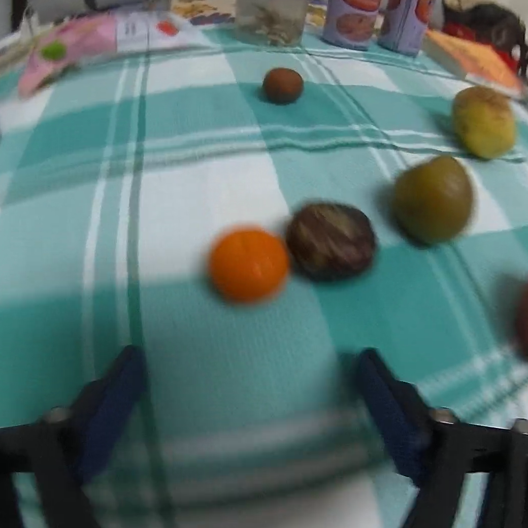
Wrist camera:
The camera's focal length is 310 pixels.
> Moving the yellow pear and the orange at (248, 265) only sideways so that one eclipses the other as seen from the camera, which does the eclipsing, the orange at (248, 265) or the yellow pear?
the orange
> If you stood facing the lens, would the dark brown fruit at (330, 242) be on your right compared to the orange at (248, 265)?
no
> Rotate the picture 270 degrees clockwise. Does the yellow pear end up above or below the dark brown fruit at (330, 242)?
above
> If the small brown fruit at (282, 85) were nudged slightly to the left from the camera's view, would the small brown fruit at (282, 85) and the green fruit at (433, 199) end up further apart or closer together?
further apart
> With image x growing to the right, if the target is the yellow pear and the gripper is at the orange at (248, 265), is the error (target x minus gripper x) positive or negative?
positive
